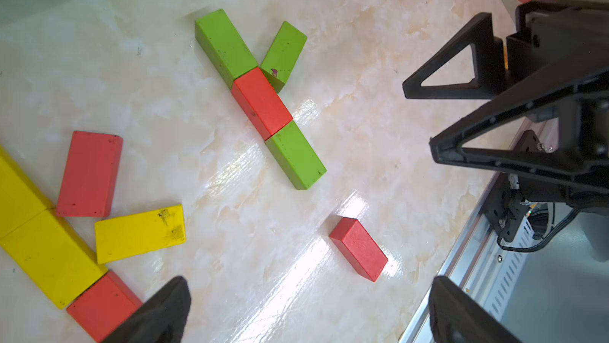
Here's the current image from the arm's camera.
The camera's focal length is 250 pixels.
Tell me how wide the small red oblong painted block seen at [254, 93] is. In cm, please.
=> Approximately 3.5 centimeters.
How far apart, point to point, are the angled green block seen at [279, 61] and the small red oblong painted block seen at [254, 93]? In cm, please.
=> Estimated: 4.3 centimeters.
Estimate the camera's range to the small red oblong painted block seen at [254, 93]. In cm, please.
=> About 24.3 centimeters from the camera.
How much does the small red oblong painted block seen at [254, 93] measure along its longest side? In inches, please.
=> About 2.3 inches, I think.
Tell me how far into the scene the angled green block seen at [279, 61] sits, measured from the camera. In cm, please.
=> That's 25.8 centimeters.
